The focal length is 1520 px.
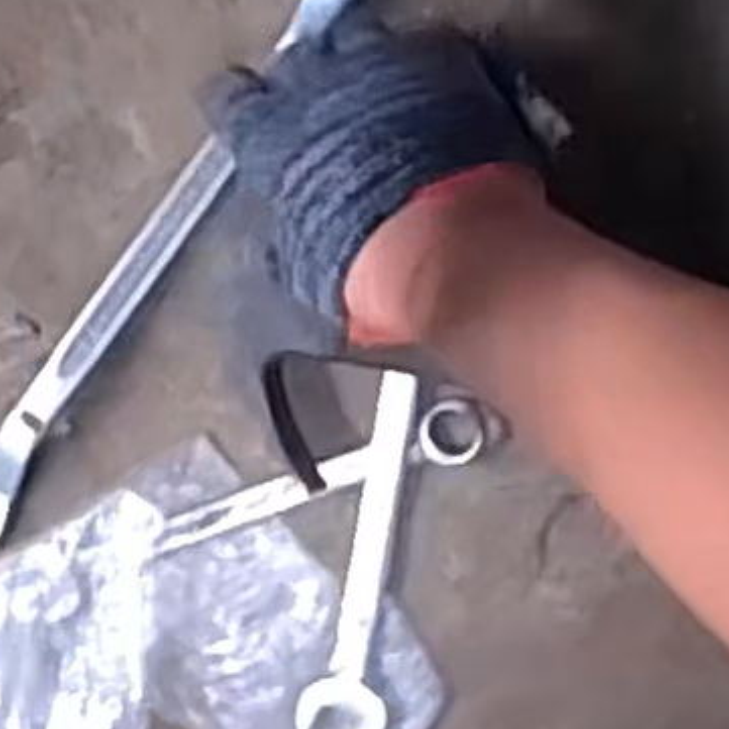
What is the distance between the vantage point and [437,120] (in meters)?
0.54

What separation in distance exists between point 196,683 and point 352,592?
0.260 ft

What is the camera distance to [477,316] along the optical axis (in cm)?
48.6

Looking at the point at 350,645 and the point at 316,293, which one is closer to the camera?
the point at 316,293

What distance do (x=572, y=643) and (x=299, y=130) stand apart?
0.817 feet

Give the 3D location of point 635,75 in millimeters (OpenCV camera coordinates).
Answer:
(112, -120, 635)

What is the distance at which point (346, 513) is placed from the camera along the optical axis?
64.5cm

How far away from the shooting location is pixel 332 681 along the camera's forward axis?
64.6cm

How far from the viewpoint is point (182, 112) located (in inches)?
25.51

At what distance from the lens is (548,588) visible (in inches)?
25.41

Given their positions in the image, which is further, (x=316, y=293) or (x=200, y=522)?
(x=200, y=522)

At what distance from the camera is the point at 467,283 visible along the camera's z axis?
488 mm

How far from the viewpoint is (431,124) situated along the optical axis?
540mm

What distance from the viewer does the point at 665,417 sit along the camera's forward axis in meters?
0.41

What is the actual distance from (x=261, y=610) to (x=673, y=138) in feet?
0.86

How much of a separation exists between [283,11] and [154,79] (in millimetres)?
63

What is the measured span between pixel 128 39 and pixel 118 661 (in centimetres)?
27.0

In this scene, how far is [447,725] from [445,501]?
0.313 ft

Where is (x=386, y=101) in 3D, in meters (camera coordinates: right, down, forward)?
(0.008, -0.094, 0.542)

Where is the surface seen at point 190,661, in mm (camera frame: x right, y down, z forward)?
(-75, 128, 655)

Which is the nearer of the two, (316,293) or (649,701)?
(316,293)
